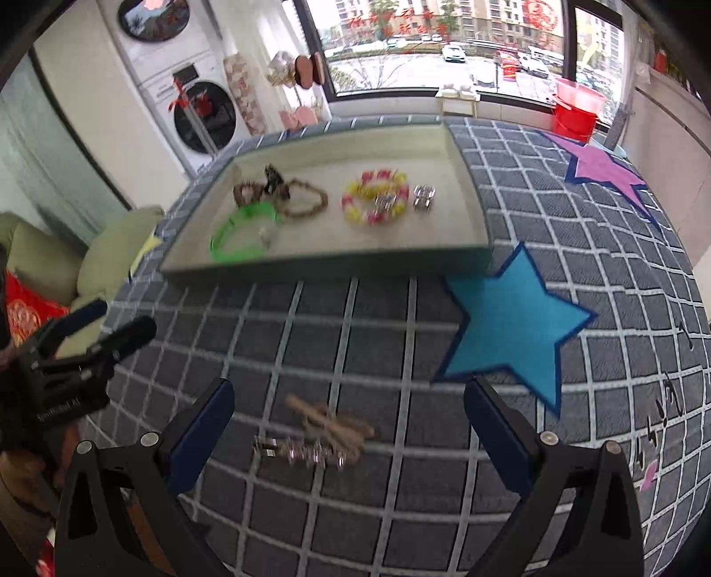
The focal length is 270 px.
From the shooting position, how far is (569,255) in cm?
17.1

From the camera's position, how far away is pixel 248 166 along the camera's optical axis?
0.330m

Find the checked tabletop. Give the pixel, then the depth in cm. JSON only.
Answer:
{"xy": [311, 320], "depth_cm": 19.3}

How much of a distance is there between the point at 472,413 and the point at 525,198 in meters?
0.226

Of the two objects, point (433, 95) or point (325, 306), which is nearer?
point (325, 306)

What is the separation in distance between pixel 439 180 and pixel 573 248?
0.147 meters

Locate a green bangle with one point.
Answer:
[242,235]

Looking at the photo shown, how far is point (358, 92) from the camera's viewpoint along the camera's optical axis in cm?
153.7

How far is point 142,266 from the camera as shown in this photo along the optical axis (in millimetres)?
298

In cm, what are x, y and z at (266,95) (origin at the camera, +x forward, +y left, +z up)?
(140.1, 55.1, 140.9)

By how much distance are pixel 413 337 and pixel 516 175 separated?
0.222m

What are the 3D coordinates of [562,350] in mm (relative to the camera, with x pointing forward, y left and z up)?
(138, -142, -32)

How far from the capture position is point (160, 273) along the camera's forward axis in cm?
22.1

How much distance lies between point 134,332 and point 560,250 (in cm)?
31.8

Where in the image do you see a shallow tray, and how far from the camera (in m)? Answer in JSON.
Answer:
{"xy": [329, 262], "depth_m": 0.184}

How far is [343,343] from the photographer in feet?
0.583

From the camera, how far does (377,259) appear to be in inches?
6.92

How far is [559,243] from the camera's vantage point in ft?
0.588

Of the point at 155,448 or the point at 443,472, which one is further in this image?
the point at 443,472

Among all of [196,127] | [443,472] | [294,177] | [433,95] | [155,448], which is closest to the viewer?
[155,448]
